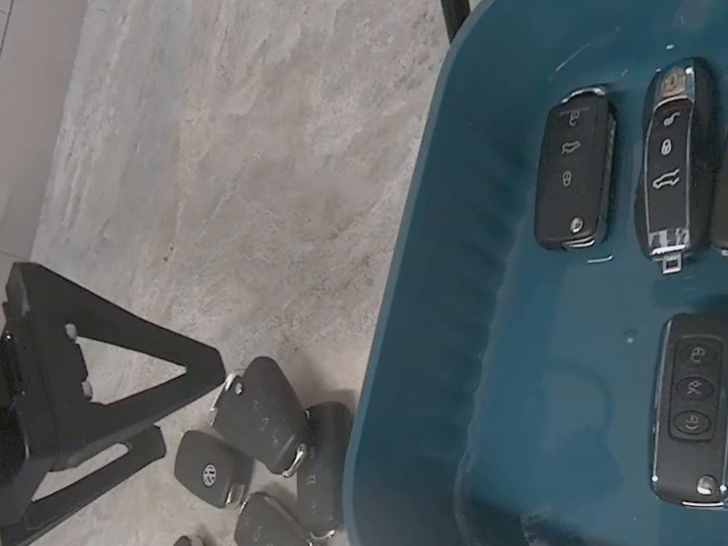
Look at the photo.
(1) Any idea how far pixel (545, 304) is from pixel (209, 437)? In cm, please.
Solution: approximately 25.1 cm
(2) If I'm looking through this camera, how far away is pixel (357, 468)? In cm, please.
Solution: approximately 27.7 cm
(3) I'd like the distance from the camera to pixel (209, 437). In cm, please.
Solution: approximately 45.6 cm
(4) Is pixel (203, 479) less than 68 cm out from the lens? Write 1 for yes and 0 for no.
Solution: 1
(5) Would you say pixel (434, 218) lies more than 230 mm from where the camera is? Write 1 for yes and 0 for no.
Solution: 1
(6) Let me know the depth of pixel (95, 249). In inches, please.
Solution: approximately 26.4 in
